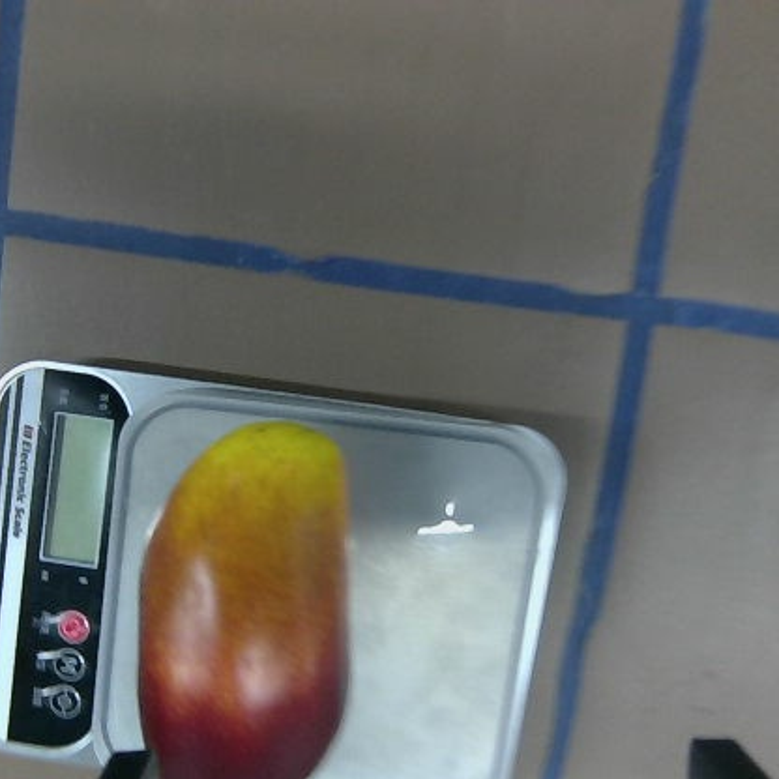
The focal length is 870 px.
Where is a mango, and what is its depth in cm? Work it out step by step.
Location: (266, 716)
Edges: (141, 619), (345, 619)
Size in the image = 345 - 141 = 204 px
True size ≈ 5.9 cm
Distance = focal length × true size / size in the image = 870 × 5.9 / 204 = 25.2 cm
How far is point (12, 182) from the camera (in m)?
0.320
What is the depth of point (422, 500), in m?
0.291
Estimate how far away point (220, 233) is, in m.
0.320
